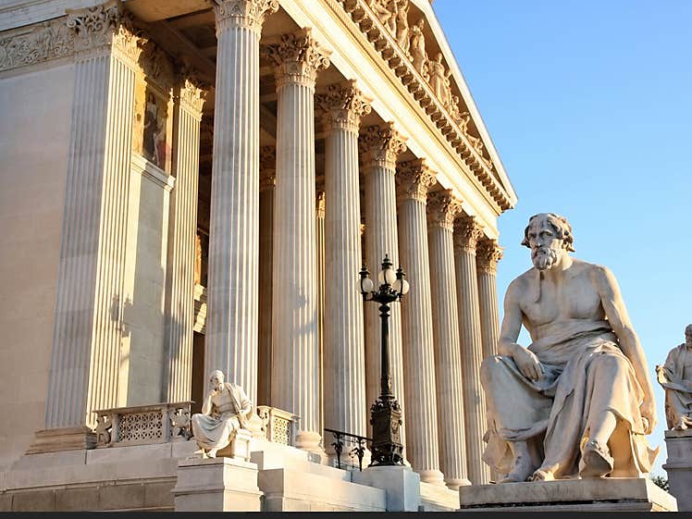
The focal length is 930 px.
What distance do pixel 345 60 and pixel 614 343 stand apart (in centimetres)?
2214

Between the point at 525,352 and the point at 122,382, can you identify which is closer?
the point at 525,352

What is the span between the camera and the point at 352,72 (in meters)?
29.8

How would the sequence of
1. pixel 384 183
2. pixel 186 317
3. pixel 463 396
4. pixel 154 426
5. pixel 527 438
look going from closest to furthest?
pixel 527 438, pixel 154 426, pixel 186 317, pixel 384 183, pixel 463 396

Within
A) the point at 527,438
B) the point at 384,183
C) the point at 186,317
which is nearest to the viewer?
the point at 527,438

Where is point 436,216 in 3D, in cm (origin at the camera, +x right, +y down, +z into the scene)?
(372, -179, 3827)

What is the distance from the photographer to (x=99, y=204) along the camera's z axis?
22.5 metres

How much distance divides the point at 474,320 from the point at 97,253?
21.6 m

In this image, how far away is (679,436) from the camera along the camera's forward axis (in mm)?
15052

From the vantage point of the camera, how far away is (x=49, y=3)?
25.0 metres

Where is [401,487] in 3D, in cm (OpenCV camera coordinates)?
(119, 492, 1995)

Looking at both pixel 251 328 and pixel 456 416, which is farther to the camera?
pixel 456 416

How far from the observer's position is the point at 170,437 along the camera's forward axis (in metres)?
19.6

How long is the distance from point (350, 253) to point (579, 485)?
20630 millimetres

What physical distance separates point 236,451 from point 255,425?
496 centimetres

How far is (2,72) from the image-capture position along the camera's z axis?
2556cm

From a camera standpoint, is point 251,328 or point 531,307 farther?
point 251,328

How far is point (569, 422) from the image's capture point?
307 inches

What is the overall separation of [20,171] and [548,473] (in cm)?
2023

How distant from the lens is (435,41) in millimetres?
37996

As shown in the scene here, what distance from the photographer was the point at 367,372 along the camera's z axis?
1241 inches

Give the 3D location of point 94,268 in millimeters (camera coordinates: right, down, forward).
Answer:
(-5954, 220, 21980)

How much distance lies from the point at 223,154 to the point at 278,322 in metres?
4.57
